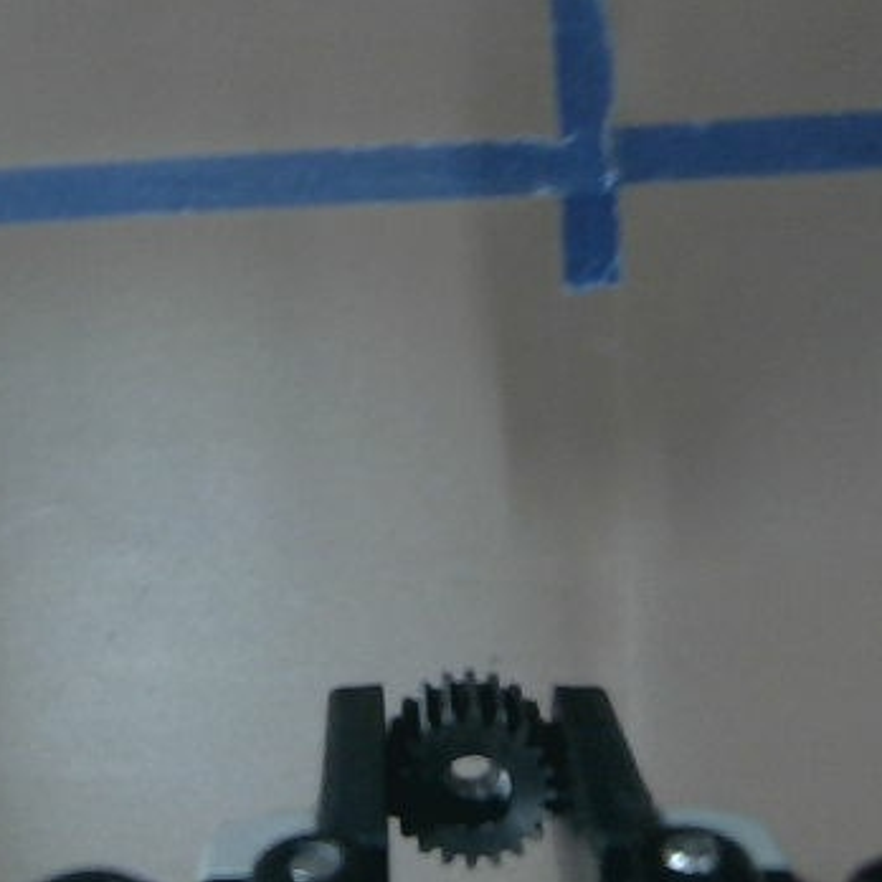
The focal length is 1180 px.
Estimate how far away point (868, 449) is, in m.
0.204
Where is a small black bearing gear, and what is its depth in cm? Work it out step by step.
Location: (467, 743)
Edges: (456, 679), (482, 857)
Span in the image = sqrt((482 - 456)^2 + (857 - 679)^2) = 180 px
Actual span: about 2.1 cm
Distance from the camera = focal length * actual span / span in the image = 1180 * 2.1 / 180 = 13.8 cm
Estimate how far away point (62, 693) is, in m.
0.223
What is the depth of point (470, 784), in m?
0.142
